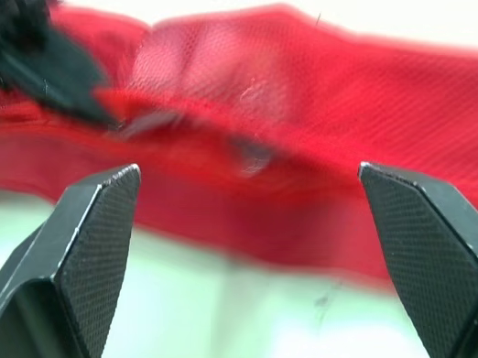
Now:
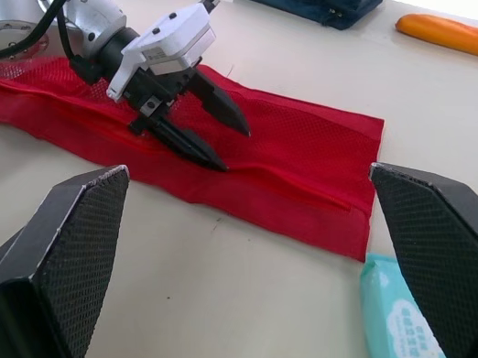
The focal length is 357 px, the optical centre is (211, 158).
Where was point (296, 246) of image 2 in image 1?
hidden
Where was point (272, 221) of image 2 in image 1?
hidden
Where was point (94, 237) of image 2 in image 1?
on the gripper
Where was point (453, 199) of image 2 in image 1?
on the gripper
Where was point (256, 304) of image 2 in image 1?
out of view
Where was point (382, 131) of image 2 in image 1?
out of view
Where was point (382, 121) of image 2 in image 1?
out of view
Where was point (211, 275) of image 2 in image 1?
out of view
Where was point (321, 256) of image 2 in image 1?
out of view
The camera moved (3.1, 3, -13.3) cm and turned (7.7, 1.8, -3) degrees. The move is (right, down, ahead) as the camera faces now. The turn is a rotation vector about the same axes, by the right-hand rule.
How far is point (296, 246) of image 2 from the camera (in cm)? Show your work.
Match in image 1: hidden, so can't triangulate
Depth ≈ 26.1 cm
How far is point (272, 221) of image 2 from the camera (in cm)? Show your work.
Match in image 1: hidden, so can't triangulate
Depth ≈ 27.2 cm
